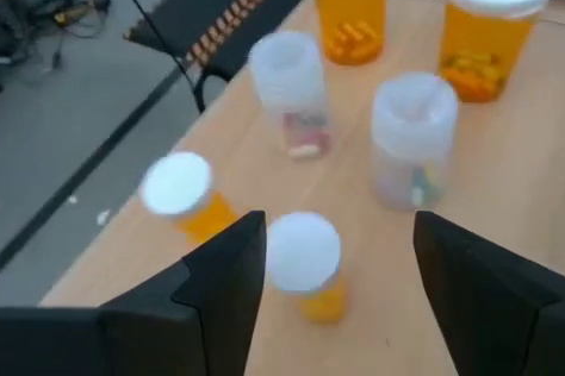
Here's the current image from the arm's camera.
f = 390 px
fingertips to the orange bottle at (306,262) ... 1.6 cm
